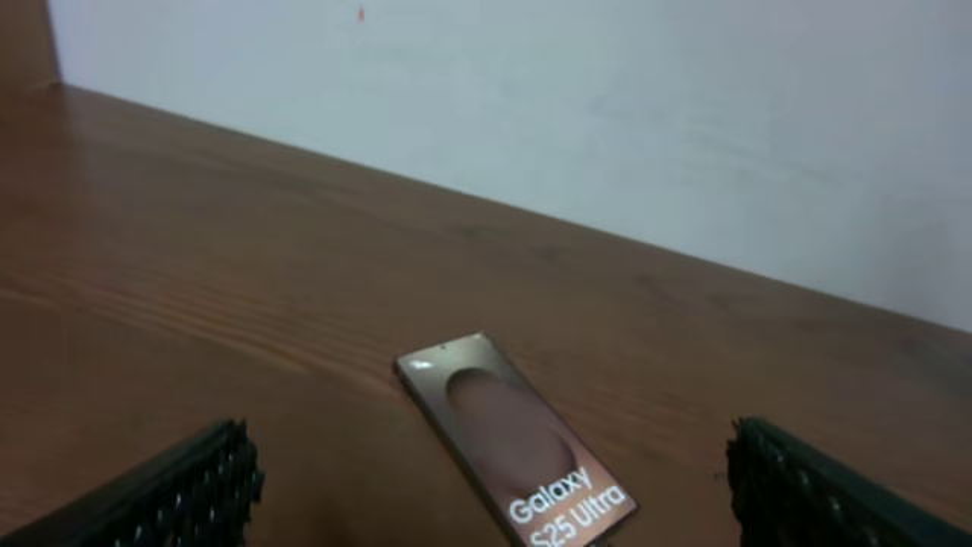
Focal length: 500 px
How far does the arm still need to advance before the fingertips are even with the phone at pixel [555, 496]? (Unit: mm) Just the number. 119
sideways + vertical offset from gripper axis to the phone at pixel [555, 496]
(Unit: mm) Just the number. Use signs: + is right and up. [36, -157]
